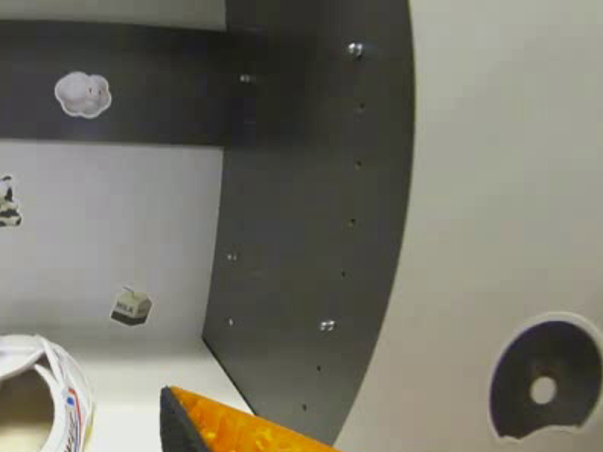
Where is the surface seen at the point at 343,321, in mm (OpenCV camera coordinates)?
(27, 57, 265)

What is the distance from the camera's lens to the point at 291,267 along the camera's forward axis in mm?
324

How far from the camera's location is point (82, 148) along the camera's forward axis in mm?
383

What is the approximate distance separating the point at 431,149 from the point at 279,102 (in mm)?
182

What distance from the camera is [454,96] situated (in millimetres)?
165

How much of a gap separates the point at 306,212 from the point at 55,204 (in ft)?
0.750

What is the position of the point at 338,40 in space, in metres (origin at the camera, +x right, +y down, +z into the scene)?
(0.030, -0.112, 0.259)

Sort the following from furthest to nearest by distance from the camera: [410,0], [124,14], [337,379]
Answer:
1. [124,14]
2. [337,379]
3. [410,0]

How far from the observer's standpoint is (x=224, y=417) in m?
0.132

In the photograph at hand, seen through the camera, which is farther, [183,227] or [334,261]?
[183,227]

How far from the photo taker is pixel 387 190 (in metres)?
0.235

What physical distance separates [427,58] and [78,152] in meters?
0.319

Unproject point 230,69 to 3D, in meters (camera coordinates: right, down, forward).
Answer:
(-0.056, -0.156, 0.416)

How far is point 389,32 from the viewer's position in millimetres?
219

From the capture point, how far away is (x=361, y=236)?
25.5 centimetres

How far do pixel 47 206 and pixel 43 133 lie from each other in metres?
0.074

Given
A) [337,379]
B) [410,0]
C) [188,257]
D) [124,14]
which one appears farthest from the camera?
[188,257]

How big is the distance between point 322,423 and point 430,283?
0.451 feet

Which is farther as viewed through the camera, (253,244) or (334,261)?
(253,244)

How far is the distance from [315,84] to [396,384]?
195mm

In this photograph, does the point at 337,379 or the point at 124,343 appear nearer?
the point at 337,379

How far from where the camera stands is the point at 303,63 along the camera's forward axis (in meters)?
0.300

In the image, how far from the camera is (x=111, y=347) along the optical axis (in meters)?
0.432
